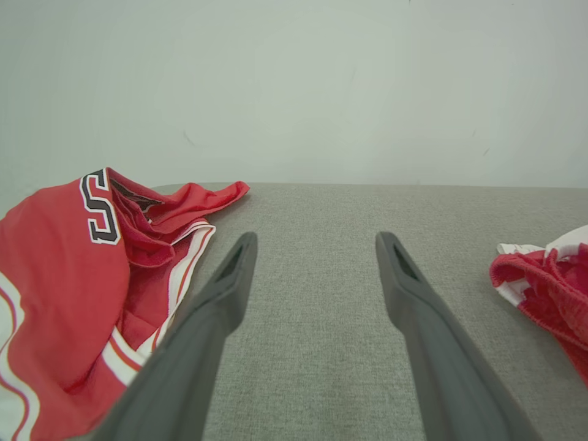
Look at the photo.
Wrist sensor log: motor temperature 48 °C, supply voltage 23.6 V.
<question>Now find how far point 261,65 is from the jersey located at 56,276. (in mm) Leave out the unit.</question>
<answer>411</answer>
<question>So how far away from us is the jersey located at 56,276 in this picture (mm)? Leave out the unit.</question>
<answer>213</answer>
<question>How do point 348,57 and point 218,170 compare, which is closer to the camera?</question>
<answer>point 348,57</answer>
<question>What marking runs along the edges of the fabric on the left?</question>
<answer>It has white bands with a red stripe running along them.</answer>
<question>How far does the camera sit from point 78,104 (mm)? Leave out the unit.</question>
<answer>542</answer>
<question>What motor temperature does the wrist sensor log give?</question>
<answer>48 °C</answer>
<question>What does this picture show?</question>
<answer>Two dark gripper fingers reach over a grey surface, with crumpled red and white fabric lying on the left and right sides.</answer>
